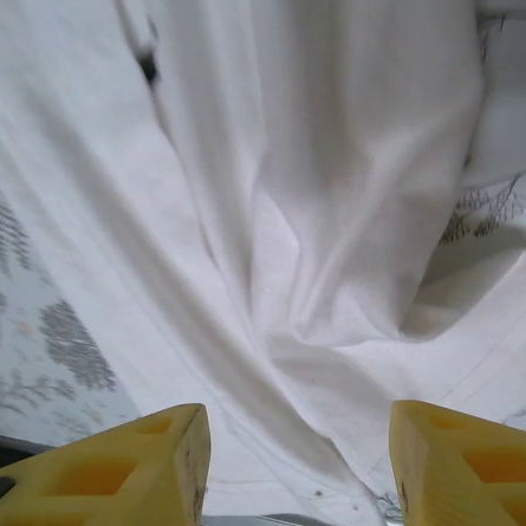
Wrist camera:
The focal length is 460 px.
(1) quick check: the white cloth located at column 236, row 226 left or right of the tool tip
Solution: Left.
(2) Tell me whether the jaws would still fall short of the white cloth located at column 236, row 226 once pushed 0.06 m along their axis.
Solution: Yes.
